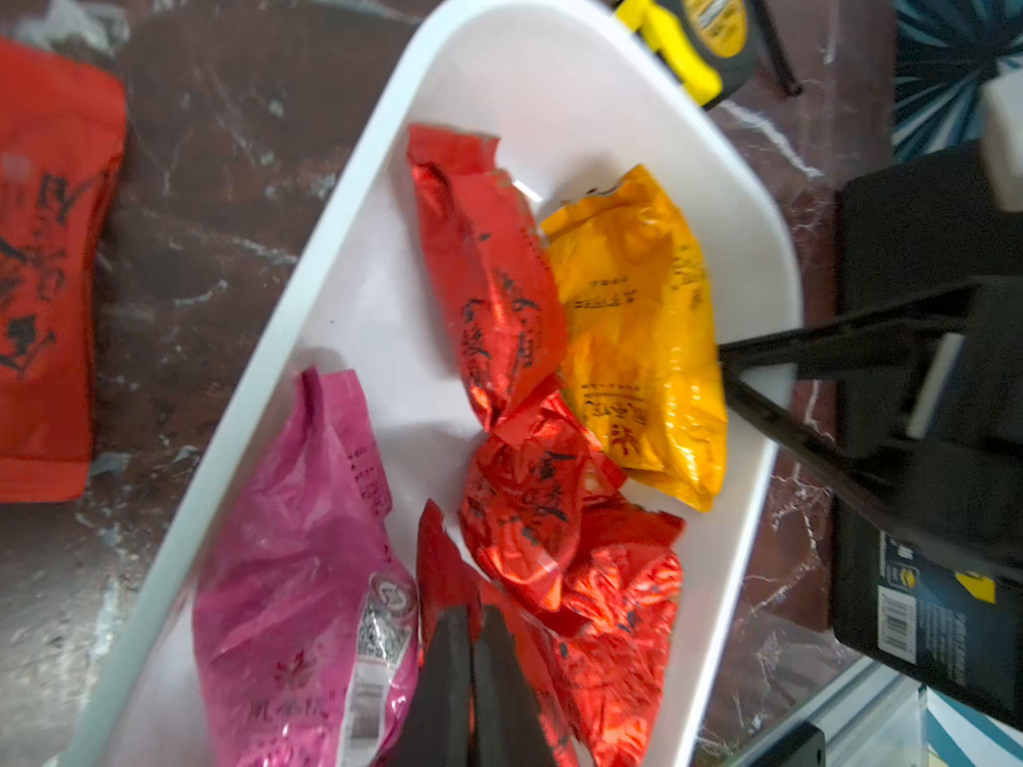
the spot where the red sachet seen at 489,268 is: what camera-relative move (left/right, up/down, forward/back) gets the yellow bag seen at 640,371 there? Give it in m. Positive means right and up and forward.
-0.053, +0.029, -0.017
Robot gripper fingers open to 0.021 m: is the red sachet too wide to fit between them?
Yes
